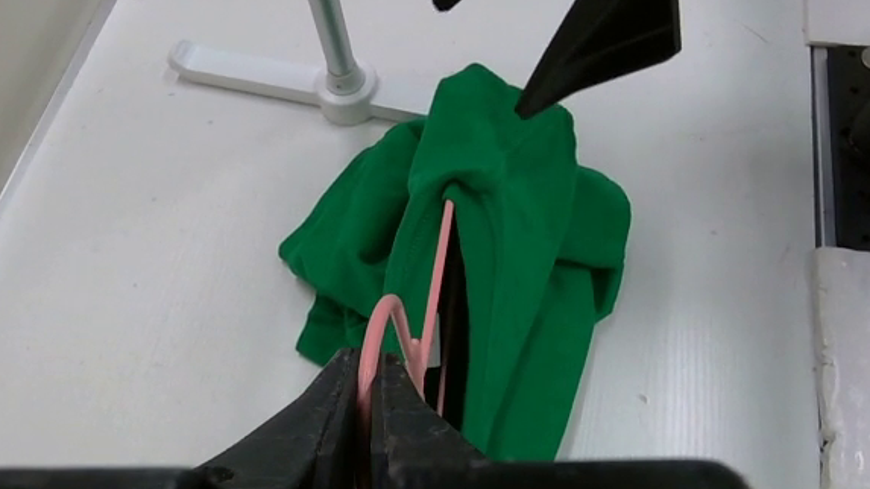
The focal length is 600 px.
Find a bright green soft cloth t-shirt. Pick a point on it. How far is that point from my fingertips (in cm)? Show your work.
Where the fingertips would meet: at (364, 363), depth ≈ 14.9 cm
Bright green soft cloth t-shirt: at (541, 220), depth ≈ 36.6 cm
Forward = object depth - fingertip depth = 36.6 - 14.9 = 21.7 cm
Right of the fingertips ≈ 10.0 cm
Down from the fingertips ≈ -6.4 cm
Distance = √(forward² + right² + down²) = √(21.7² + 10.0² + (-6.4)²) = 24.7 cm
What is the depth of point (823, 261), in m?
0.45
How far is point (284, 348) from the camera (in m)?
0.47
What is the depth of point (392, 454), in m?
0.08
